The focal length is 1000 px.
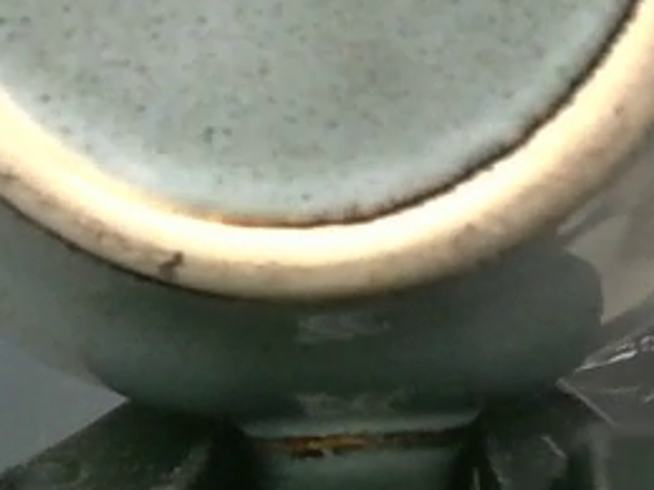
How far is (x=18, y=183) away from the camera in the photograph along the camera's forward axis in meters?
0.073

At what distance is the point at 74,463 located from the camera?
0.260 feet

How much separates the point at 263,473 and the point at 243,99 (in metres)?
0.029

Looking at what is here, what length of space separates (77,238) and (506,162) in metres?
0.031

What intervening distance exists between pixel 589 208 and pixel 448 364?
18mm

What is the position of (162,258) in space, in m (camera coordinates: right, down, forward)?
(-0.012, 0.001, 0.074)

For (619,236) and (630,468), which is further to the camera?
(619,236)

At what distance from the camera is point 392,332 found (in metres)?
0.079

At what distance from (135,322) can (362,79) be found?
0.026 meters

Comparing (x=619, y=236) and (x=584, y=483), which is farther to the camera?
(x=619, y=236)

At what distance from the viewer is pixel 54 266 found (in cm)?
7.8

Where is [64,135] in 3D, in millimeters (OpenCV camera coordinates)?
(-19, -8, 75)

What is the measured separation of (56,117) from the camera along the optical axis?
0.075 m

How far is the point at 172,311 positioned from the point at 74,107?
17mm

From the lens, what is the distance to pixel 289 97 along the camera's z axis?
0.238 ft

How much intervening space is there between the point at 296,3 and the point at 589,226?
0.028 m

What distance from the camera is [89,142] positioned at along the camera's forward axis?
75 mm

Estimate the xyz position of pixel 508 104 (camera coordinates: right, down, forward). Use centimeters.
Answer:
(1.3, -1.0, 7.1)

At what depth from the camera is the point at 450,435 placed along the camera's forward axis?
83 millimetres

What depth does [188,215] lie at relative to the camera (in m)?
0.074
